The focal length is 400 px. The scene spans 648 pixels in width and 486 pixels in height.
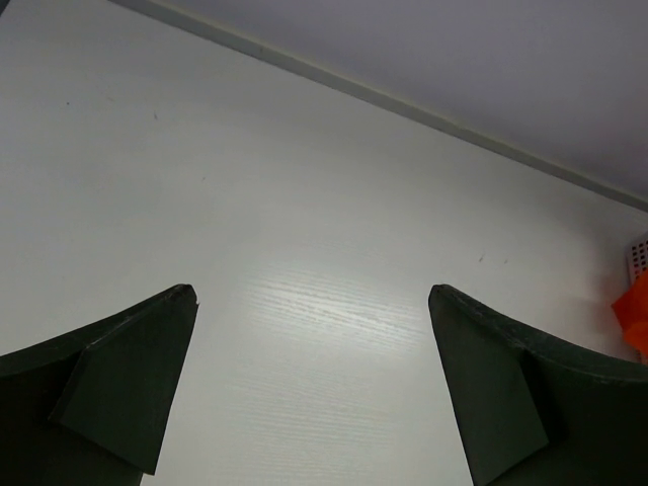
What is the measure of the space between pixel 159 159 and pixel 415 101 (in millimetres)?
391

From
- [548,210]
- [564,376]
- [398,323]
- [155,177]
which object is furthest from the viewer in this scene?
[548,210]

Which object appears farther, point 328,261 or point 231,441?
point 328,261

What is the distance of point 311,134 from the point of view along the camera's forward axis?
53.2 centimetres

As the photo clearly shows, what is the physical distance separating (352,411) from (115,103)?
0.442 meters

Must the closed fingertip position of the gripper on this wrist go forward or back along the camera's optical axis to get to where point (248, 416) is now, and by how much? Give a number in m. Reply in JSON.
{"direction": "forward", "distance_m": 0.251}

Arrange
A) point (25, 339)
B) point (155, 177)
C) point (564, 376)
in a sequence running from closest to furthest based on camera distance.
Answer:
point (564, 376) → point (25, 339) → point (155, 177)

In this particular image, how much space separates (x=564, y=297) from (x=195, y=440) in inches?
21.47

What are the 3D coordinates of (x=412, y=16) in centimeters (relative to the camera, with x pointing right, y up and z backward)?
(10.6, 28.7, -48.6)

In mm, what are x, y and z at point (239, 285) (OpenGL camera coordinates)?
(-96, -40, -437)

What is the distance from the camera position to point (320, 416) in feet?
1.392

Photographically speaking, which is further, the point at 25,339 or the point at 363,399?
the point at 363,399

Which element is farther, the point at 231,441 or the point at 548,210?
the point at 548,210

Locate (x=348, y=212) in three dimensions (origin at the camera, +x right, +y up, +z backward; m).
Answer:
(0.028, 0.047, -0.513)

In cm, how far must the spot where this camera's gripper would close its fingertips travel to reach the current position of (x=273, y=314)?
30.1

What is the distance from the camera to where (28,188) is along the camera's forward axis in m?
0.396

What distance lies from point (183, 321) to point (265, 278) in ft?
1.022

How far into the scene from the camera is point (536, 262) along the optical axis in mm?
599

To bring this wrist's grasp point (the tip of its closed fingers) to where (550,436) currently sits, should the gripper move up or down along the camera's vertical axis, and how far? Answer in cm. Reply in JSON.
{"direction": "down", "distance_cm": 1.8}

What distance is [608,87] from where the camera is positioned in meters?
0.541

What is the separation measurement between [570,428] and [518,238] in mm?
594

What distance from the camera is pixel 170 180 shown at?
17.59 inches

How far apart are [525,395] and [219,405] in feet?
1.215

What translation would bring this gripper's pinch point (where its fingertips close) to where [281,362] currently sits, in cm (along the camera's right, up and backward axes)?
(-4.2, -10.7, -27.8)

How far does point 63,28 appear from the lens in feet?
1.510

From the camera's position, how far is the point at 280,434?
0.405 meters

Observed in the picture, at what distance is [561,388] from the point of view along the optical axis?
0.223 feet
